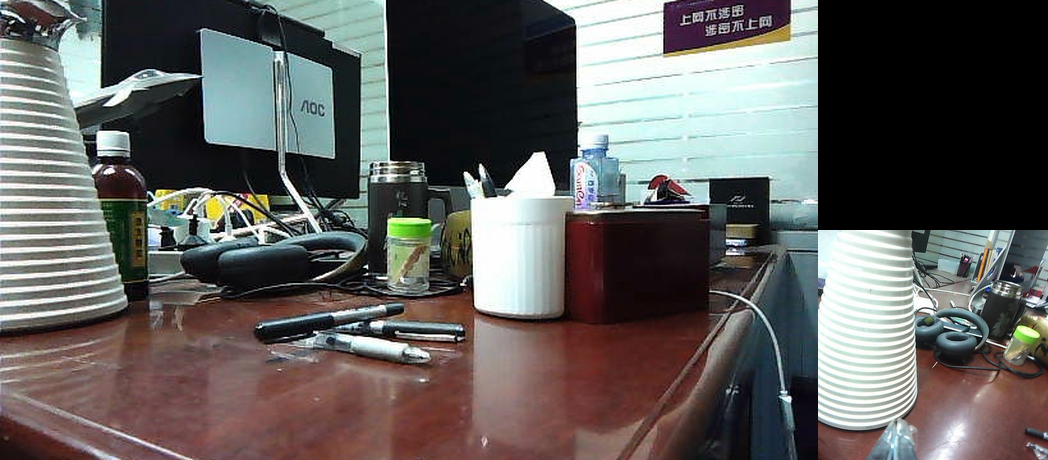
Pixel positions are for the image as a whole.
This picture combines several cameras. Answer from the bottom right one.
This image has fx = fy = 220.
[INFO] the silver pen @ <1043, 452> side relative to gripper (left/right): right
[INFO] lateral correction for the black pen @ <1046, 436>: 19.2 centimeters to the right
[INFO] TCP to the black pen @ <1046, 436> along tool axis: 14.4 centimeters
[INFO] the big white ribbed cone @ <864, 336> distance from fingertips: 15.6 centimeters
